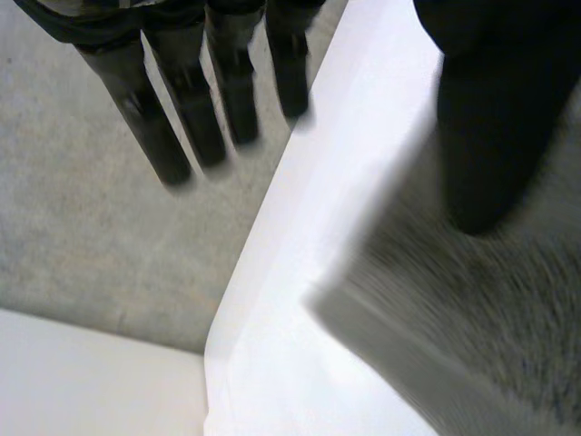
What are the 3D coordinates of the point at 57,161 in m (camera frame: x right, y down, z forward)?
(-0.320, -0.082, 0.484)

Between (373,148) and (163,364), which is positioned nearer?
(373,148)

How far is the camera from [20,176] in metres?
0.476

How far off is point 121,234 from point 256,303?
0.818ft

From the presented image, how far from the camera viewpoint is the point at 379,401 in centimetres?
18.5

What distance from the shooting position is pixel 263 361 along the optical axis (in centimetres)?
34.0

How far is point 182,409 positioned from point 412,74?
17.83 inches

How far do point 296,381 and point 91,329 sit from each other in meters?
0.413

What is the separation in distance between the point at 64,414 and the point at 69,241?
234mm

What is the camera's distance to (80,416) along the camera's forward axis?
383 millimetres

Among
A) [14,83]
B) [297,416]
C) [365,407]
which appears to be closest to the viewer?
[365,407]

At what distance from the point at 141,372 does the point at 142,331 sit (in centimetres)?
9.3

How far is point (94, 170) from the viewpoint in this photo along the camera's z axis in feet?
1.639

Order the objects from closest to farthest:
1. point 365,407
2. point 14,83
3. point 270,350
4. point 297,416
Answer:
1. point 365,407
2. point 297,416
3. point 270,350
4. point 14,83

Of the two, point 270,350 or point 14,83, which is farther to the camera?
point 14,83

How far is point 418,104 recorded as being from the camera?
0.254 meters

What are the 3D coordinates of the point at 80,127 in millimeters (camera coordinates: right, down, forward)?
(-289, -128, 483)

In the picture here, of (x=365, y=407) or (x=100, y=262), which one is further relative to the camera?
(x=100, y=262)

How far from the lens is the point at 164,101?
503 millimetres

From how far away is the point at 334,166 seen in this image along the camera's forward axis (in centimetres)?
35.1

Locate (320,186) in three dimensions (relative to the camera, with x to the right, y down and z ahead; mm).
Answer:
(29, -35, 368)

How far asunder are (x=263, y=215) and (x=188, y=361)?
254mm

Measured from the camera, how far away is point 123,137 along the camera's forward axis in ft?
1.645
